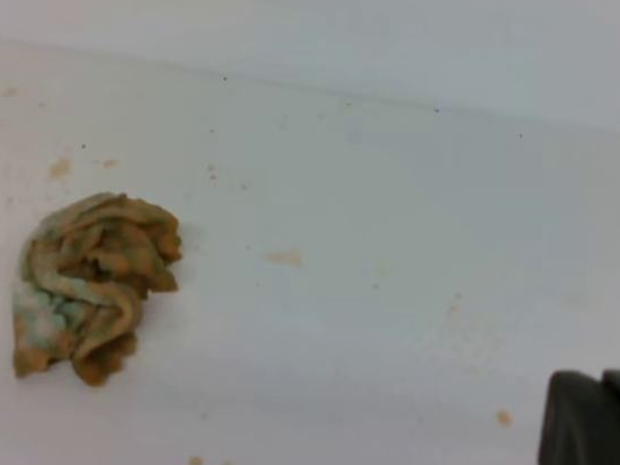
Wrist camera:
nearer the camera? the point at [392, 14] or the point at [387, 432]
point at [387, 432]
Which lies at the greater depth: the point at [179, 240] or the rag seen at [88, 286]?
point at [179, 240]
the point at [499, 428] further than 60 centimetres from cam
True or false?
false
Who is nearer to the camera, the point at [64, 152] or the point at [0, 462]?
point at [0, 462]
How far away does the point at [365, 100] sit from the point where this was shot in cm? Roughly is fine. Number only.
59
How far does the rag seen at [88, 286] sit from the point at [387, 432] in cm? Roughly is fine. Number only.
16
